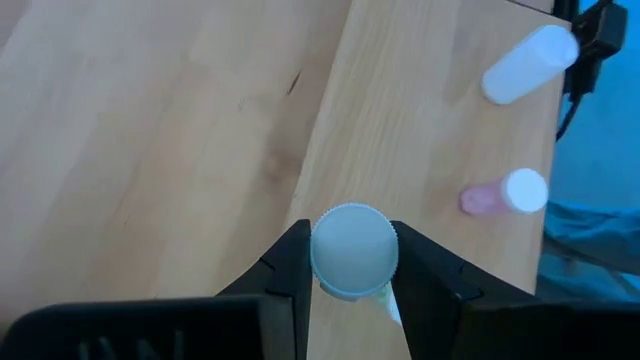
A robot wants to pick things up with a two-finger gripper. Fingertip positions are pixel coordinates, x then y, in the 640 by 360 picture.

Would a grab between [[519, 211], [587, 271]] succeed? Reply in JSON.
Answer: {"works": false, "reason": "finger_hits_object"}

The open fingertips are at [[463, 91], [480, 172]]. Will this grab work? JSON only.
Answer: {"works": false, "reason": "finger_hits_object"}

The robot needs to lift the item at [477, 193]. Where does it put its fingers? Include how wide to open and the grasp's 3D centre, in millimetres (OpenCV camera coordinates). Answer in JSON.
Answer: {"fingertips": [[487, 162], [506, 232]], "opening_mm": 49, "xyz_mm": [119, 10, 221]}

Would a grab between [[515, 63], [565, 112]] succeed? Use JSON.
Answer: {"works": false, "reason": "finger_hits_object"}

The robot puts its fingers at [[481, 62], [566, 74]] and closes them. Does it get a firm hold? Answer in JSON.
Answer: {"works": true}

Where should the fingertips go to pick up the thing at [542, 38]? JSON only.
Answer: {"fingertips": [[501, 39], [547, 98]]}

